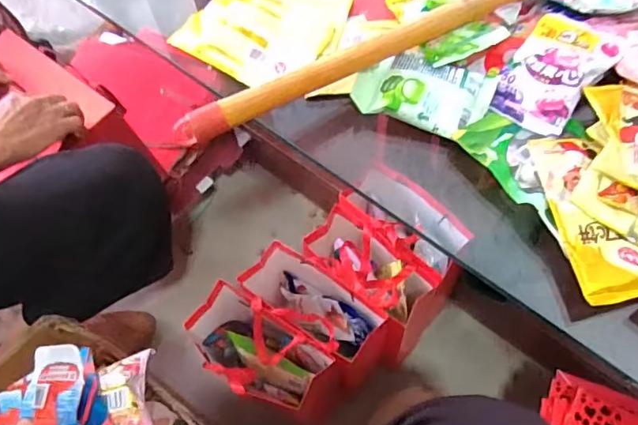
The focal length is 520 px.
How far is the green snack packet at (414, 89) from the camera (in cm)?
50.7
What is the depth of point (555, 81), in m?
0.50
